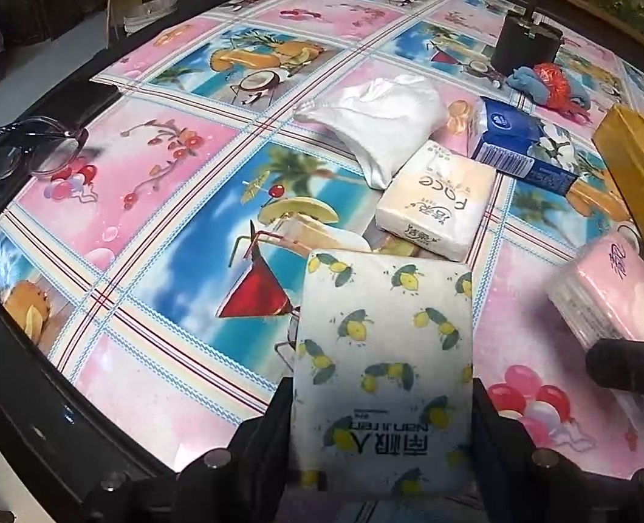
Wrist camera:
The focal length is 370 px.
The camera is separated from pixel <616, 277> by 10.6 centimeters.
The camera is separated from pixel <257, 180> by 20.3 centimeters.
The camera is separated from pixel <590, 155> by 24.1 centimeters.
